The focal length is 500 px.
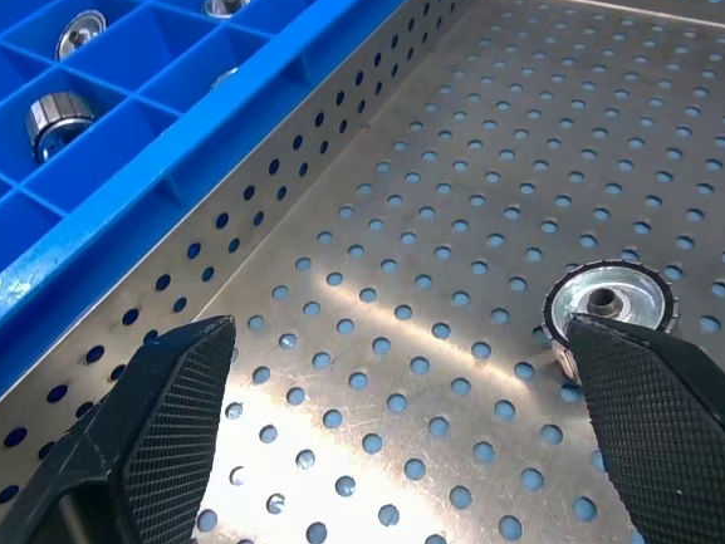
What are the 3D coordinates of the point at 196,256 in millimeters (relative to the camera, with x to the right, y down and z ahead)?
(-65, -6, 192)

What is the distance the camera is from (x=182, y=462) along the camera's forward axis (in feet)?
0.24

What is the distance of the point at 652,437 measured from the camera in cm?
7.7

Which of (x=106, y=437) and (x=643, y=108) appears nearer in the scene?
(x=106, y=437)

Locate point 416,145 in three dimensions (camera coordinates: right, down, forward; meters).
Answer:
(0.029, -0.068, 0.268)

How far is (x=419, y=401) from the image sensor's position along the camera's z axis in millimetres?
191

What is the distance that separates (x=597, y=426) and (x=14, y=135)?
0.814ft

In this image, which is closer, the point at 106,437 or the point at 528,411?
the point at 106,437

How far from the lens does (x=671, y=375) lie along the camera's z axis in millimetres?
74

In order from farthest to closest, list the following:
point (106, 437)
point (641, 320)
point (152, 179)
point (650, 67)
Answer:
point (650, 67)
point (641, 320)
point (152, 179)
point (106, 437)

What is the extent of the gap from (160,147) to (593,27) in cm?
27.4

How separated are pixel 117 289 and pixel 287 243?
0.09m

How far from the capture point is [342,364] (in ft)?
0.66

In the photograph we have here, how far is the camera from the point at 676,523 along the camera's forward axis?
7.1 cm

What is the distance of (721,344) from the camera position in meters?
0.19

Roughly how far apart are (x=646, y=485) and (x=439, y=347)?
0.413ft

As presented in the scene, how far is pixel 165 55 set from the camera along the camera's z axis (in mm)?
259

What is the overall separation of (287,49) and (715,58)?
245 mm

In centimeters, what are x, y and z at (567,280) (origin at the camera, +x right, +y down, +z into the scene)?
(8.2, 0.3, 20.1)

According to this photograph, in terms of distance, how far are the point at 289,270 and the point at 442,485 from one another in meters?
0.11

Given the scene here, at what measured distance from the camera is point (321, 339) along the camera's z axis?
8.24 inches

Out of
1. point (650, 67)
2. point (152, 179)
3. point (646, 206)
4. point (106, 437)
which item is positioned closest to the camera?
point (106, 437)
